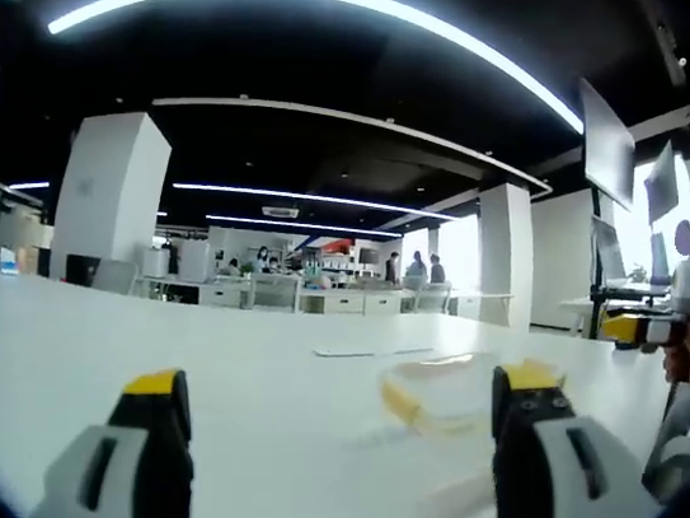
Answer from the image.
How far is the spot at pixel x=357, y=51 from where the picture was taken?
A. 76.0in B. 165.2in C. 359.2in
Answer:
A.
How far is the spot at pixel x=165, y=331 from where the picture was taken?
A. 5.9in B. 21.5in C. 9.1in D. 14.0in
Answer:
B.
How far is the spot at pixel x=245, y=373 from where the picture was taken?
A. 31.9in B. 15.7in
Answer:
B.
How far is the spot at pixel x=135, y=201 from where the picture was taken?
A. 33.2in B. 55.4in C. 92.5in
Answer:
C.
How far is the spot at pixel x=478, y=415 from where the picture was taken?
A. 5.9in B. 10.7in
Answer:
B.
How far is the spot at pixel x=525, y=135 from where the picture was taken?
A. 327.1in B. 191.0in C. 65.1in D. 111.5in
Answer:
D.
